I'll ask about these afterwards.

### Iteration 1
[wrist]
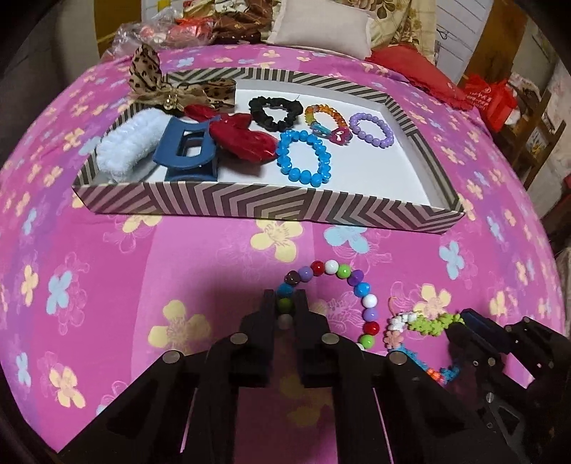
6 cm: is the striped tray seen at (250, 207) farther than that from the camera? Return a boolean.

True

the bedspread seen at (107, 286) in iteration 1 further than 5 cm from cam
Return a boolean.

True

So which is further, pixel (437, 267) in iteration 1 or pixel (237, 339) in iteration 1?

Pixel (437, 267) in iteration 1


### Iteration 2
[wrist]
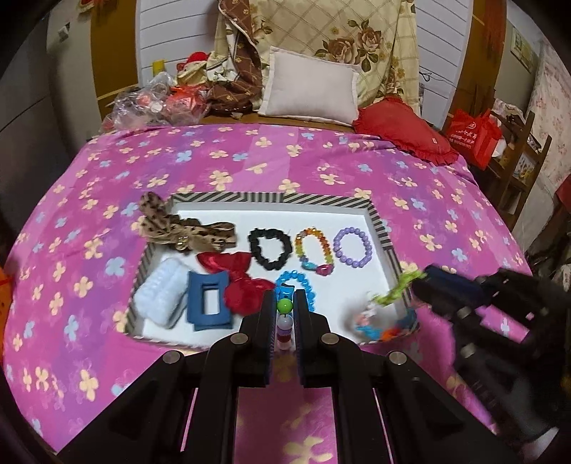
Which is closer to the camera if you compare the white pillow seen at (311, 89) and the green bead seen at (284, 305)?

The green bead

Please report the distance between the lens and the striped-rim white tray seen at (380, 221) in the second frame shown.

31.2 cm

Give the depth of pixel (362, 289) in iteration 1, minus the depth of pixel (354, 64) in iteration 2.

-60.7 cm

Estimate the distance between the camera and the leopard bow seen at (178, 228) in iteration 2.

25.8 cm

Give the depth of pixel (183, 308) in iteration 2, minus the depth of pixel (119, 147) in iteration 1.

10.9 cm

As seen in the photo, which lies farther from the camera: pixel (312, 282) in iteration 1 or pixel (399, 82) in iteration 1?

Pixel (399, 82) in iteration 1

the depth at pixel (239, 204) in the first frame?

13.6 cm

